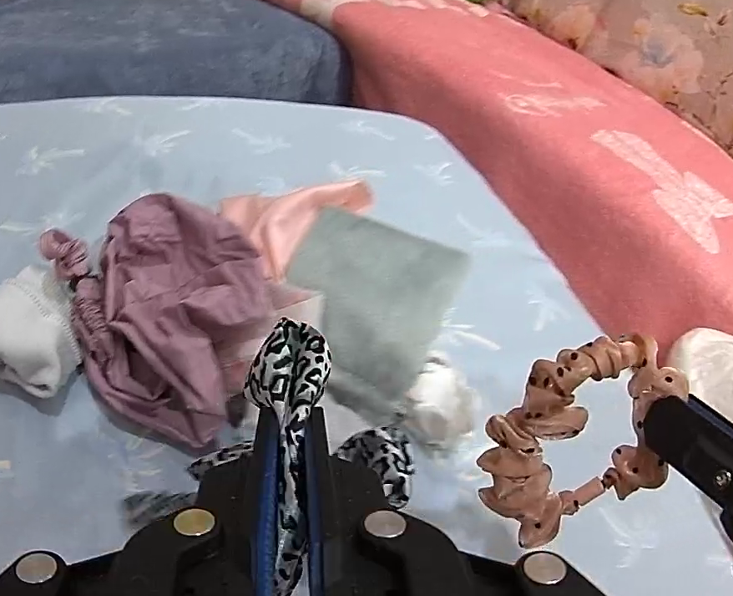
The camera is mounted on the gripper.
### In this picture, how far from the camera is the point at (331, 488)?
3.4 in.

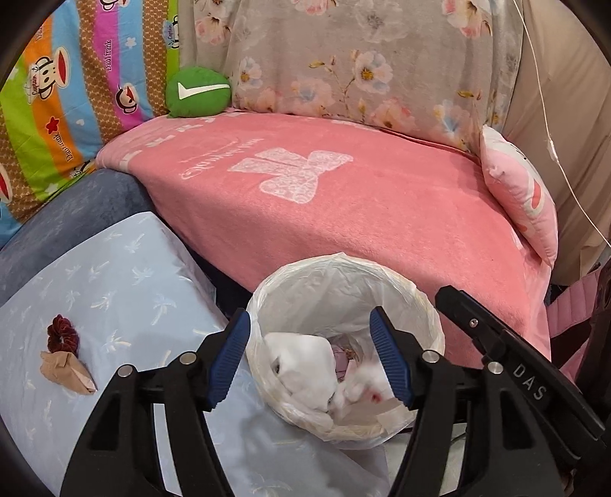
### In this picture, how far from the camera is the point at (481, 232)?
15.3 in.

